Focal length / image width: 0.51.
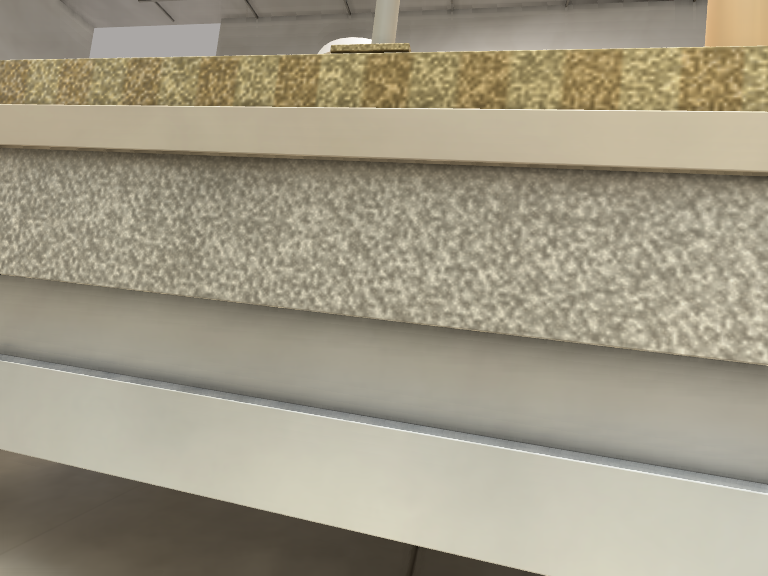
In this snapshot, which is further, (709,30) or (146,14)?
(146,14)

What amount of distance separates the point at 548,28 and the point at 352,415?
3566mm

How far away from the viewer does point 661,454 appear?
43.0 centimetres

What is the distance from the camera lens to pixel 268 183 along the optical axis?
1.619 ft

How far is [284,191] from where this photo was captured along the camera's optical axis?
1.602 ft

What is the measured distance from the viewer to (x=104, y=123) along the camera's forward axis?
537mm

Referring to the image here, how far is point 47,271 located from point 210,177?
0.265 metres

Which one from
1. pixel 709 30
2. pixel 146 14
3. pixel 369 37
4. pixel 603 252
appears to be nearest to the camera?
pixel 603 252

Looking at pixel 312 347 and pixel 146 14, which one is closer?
pixel 312 347

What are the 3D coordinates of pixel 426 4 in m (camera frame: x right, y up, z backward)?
(0.336, 2.242, -3.211)

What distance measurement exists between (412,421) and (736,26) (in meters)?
0.616

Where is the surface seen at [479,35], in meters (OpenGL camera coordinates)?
(0.745, 1.969, -3.165)

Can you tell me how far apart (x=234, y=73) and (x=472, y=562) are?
0.878m

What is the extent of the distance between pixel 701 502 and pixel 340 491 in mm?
365

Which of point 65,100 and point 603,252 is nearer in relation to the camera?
point 603,252

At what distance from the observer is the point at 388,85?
48.5 cm

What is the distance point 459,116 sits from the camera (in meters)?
0.444

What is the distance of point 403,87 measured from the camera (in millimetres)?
481

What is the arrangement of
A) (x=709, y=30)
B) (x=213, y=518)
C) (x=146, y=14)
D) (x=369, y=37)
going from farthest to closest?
1. (x=146, y=14)
2. (x=369, y=37)
3. (x=213, y=518)
4. (x=709, y=30)

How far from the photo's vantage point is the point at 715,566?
0.387 m

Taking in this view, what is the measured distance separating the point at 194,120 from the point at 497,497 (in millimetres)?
568

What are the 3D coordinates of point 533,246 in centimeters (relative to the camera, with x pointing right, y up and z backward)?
(15.7, 4.4, -42.6)

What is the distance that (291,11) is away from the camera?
3460 mm
